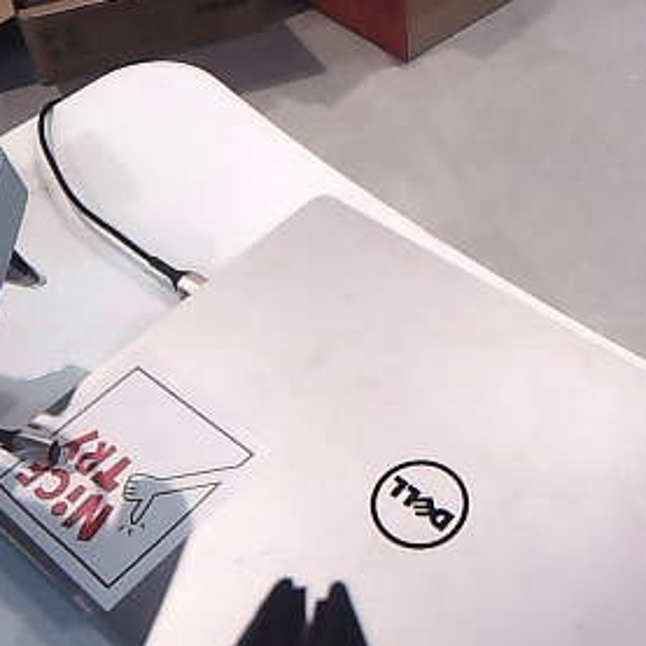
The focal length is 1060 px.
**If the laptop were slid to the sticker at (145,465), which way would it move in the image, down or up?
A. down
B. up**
B.

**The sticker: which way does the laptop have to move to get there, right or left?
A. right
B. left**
B.

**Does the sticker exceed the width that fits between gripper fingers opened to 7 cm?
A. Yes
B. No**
A.

